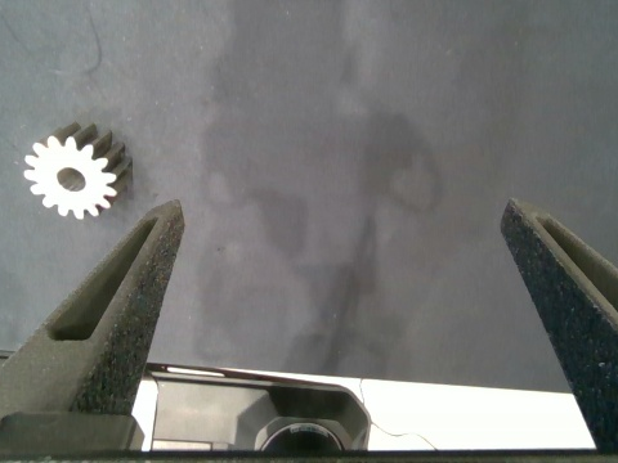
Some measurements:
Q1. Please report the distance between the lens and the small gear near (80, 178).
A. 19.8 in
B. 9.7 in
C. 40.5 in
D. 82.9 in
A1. B

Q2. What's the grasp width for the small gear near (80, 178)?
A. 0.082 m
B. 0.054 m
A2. B

